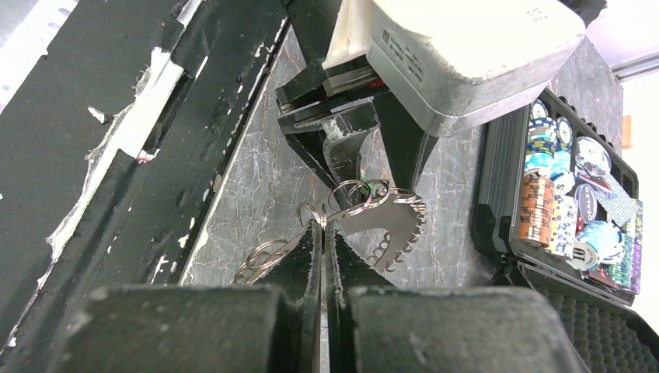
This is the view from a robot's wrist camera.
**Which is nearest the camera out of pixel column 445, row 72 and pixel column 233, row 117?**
pixel column 445, row 72

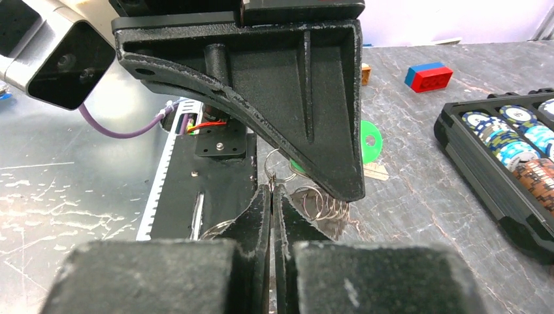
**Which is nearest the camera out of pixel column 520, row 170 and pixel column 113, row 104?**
pixel column 520, row 170

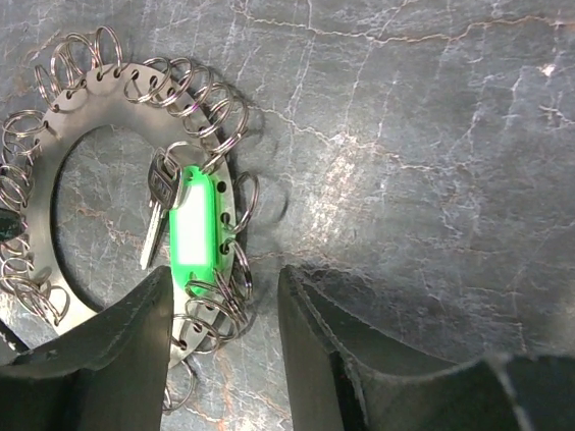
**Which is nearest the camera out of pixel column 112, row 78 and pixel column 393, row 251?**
pixel column 393, row 251

